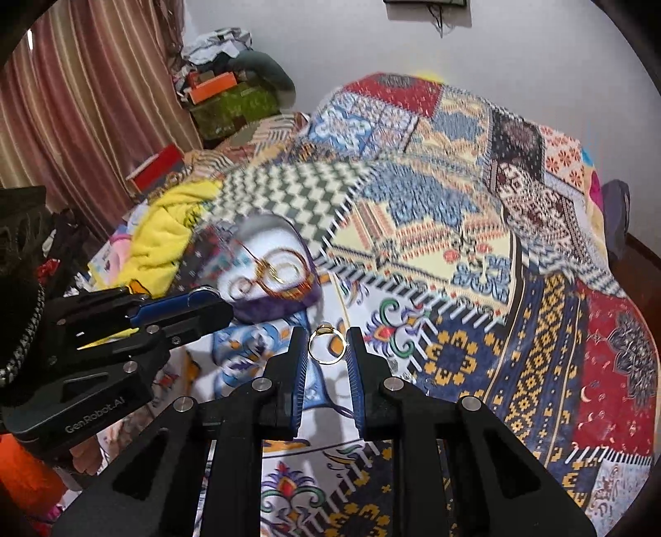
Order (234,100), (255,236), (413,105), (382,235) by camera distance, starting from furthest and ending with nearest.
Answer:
(234,100) > (413,105) > (255,236) > (382,235)

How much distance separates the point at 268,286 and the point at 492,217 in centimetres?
23.6

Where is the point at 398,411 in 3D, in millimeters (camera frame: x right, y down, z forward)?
(23, 41, 66)

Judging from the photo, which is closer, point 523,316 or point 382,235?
point 523,316

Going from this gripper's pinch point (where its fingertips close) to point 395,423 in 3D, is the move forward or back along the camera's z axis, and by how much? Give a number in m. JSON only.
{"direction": "back", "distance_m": 0.065}

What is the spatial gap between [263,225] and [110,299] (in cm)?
15.8

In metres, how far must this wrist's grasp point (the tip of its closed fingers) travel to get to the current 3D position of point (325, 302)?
0.081

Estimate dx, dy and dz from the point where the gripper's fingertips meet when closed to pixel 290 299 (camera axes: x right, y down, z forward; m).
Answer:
(-0.025, -0.017, 0.060)

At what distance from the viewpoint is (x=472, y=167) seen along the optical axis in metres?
0.402

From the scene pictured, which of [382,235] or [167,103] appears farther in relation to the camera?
[167,103]

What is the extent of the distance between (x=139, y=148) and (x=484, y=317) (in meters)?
1.922

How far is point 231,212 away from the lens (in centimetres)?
28.3

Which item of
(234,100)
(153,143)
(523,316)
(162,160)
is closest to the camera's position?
(523,316)

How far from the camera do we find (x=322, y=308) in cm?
20.6

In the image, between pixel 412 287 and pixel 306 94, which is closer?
pixel 412 287

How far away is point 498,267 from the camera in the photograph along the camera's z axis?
174mm

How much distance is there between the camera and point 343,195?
0.825ft

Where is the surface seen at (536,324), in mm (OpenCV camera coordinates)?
(167, 40, 145)

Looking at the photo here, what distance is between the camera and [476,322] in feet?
0.528

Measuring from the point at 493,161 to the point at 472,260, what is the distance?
14.30 inches

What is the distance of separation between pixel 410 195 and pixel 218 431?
24.4cm

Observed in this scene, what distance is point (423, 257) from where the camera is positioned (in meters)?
0.194

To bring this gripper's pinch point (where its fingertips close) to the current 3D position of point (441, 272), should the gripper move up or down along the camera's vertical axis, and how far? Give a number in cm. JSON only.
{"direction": "up", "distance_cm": 3.7}

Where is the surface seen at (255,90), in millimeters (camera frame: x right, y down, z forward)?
(-414, -1132, 1243)

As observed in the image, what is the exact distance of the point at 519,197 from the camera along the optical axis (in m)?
0.351

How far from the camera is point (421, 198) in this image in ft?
0.757

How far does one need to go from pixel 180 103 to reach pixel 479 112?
5.657 ft
